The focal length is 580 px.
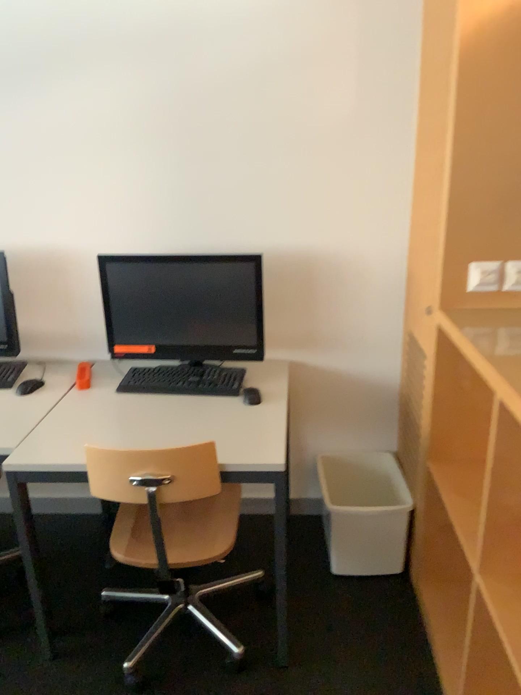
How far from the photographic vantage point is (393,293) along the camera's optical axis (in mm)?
2219

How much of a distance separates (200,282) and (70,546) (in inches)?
48.3

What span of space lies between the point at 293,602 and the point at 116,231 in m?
1.51

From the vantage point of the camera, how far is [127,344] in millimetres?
2133

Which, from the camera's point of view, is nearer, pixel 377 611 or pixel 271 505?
pixel 377 611

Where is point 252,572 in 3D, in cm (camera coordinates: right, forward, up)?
(-3, 218, -88)

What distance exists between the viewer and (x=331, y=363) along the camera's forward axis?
7.66ft

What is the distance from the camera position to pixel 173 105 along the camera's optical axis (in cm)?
204

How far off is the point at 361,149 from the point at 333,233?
310 mm

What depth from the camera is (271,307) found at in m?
2.27

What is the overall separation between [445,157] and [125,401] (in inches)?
49.8

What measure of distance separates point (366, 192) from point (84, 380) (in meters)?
1.24

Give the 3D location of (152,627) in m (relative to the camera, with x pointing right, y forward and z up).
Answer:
(-0.35, 1.86, -0.93)

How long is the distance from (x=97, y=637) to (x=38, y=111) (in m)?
1.85

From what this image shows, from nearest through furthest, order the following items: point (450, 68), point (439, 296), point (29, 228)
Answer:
1. point (450, 68)
2. point (439, 296)
3. point (29, 228)

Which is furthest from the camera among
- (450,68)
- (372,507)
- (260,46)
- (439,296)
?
(372,507)

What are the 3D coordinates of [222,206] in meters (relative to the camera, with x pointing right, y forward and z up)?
(-0.14, 2.15, 0.50)

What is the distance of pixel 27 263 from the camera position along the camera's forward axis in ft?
7.46

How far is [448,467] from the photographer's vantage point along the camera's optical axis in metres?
1.83

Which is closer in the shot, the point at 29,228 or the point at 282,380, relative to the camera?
the point at 282,380

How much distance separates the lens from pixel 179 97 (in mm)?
2025

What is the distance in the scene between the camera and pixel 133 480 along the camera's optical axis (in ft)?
5.08
